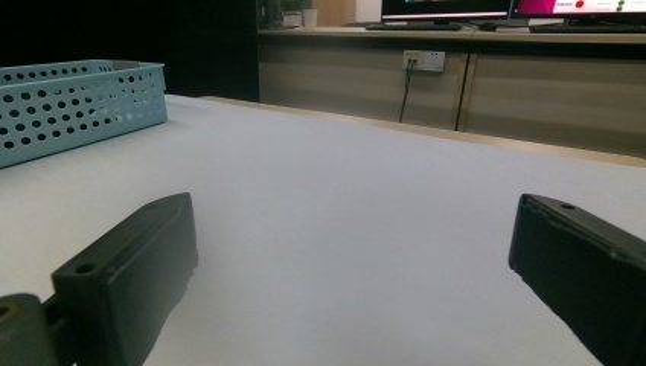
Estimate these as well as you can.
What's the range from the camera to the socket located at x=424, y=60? 1.402 meters
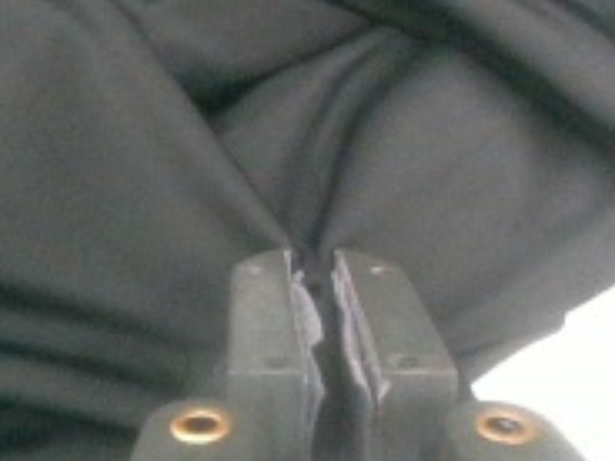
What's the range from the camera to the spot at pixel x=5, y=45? 0.136 meters
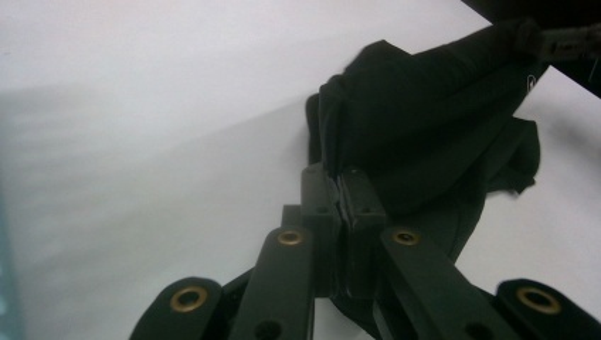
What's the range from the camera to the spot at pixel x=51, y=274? 0.142 meters
